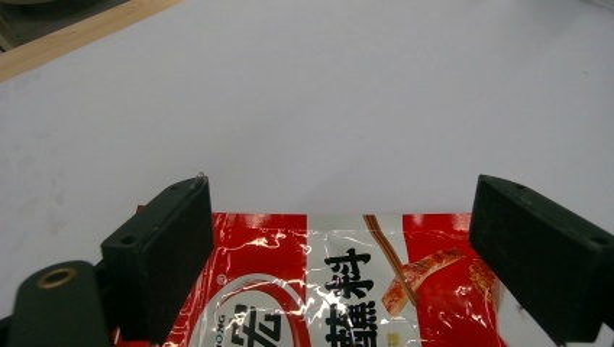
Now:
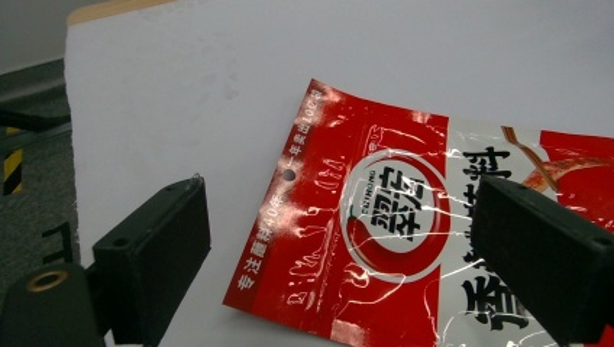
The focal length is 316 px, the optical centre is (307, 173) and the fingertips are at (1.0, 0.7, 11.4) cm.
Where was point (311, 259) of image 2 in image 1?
out of view
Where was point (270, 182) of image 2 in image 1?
out of view
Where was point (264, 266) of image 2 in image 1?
out of view
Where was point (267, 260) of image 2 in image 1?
out of view
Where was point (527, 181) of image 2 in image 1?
[389, 293]
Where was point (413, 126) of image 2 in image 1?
[266, 237]
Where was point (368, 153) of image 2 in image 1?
[216, 290]
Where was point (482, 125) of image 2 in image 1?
[344, 217]
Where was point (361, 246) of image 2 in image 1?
out of view
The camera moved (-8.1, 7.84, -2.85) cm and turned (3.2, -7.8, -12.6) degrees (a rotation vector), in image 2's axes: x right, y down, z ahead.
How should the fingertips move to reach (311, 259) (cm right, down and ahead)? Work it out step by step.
In image 1: out of view, so can't triangulate
Depth by eye ≈ 16.7 cm
Right of the camera = (x − centre x) × depth / focal length = (311 − 307) × 16.7 / 316 = 0.2 cm
Down from the camera = (y − centre y) × depth / focal length = (259 − 173) × 16.7 / 316 = 4.5 cm
From the fingertips = (right, down, depth) − fingertips = (0.2, 4.5, 16.7) − (1.0, 0.7, 11.4) = (-0.8, 3.8, 5.3) cm
Between the fingers? no
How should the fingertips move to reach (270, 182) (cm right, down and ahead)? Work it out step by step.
In image 1: out of view, so can't triangulate
Depth by eye ≈ 18.7 cm
Right of the camera = (x − centre x) × depth / focal length = (270 − 307) × 18.7 / 316 = -2.2 cm
Down from the camera = (y − centre y) × depth / focal length = (182 − 173) × 18.7 / 316 = 0.5 cm
From the fingertips = (right, down, depth) − fingertips = (-2.2, 0.5, 18.7) − (1.0, 0.7, 11.4) = (-3.2, -0.2, 7.3) cm
Between the fingers? no
